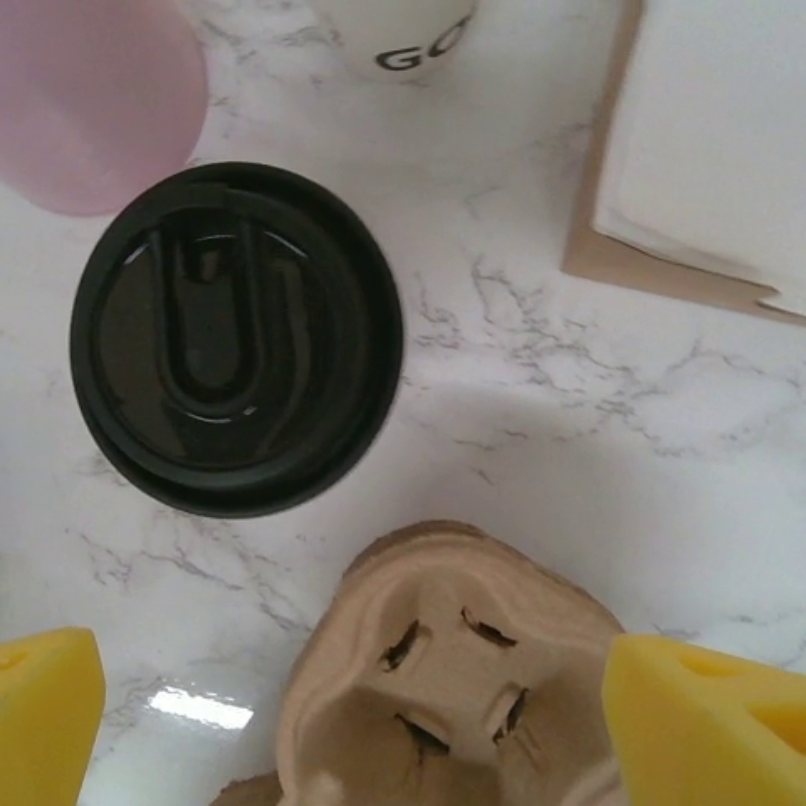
### As the image shows it, is the round black lid at (x=235, y=336) left or right of the carrier at (x=484, y=689)?
left

### The carrier at (x=484, y=689) stays where it is. Does the round black lid at (x=235, y=336) need to move up or down in the image to get there?
down

### If the robot picked up the carrier at (x=484, y=689) and set it down at the round black lid at (x=235, y=336), would the object move farther from the camera or closer to the camera?
closer

